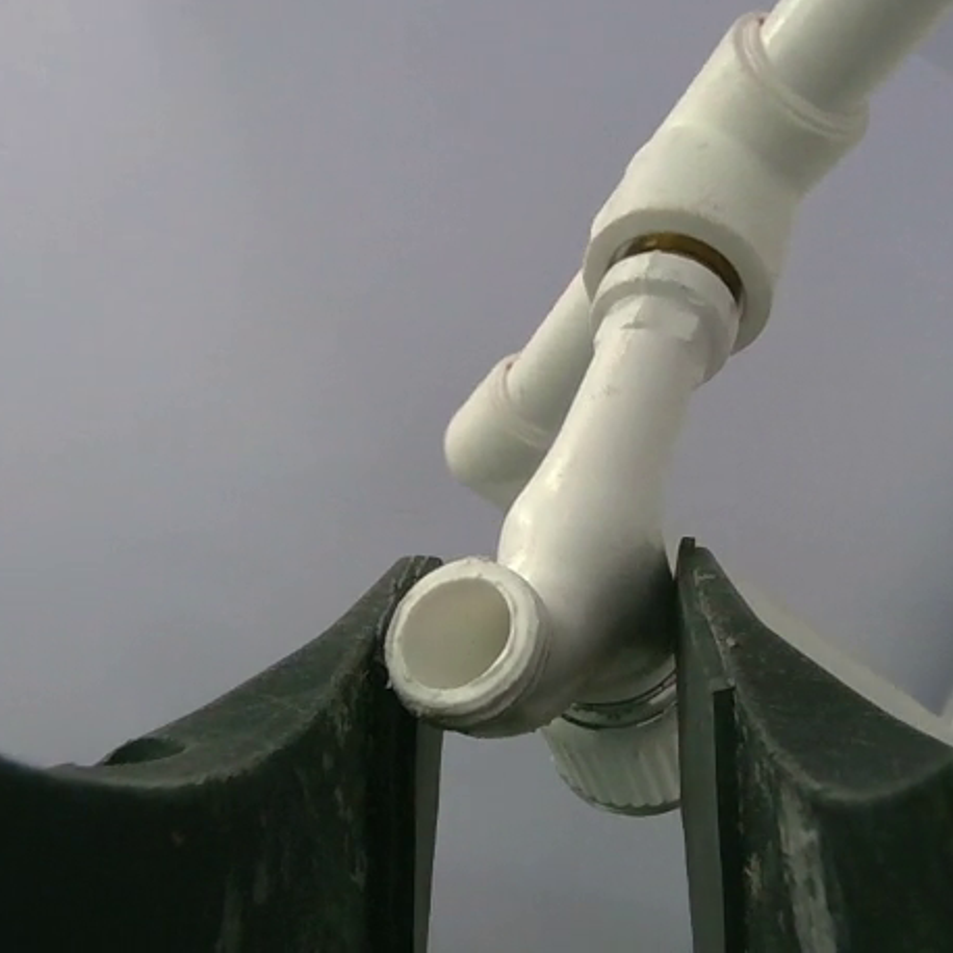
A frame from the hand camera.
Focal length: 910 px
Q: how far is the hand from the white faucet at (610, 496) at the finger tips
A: I'd put it at 0.022 metres.
